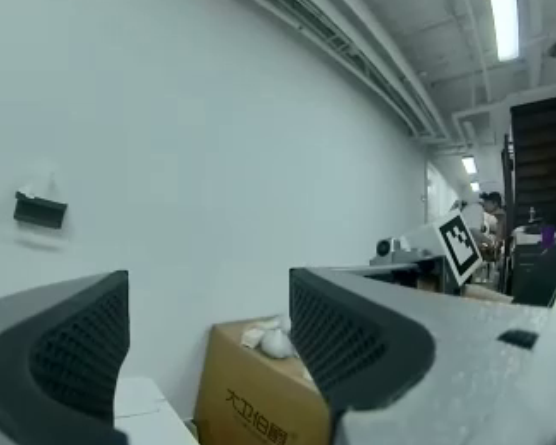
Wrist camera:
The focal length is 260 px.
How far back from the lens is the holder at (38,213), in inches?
25
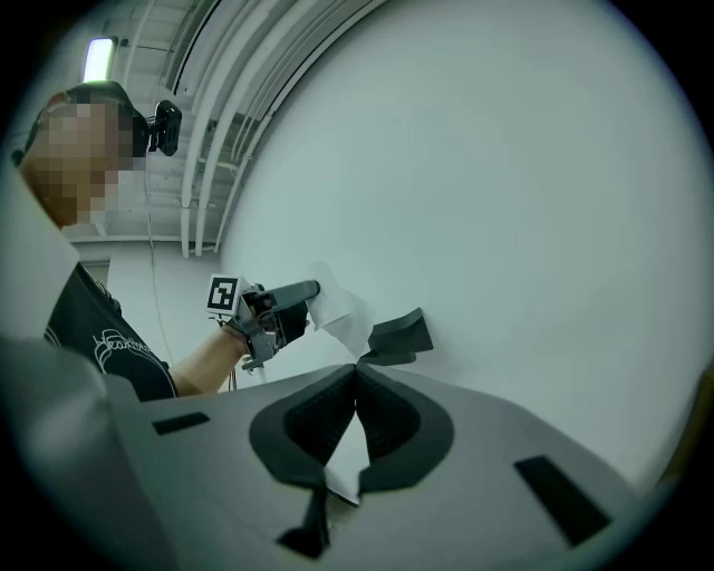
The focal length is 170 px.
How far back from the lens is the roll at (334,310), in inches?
11
